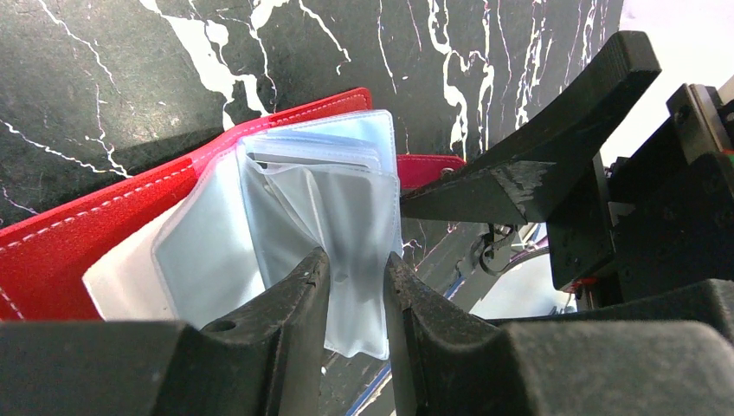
Input: Estimate how far the red card holder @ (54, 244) sits to the left or right of the gripper tips. A rough figure will do.
Output: 86 millimeters left.
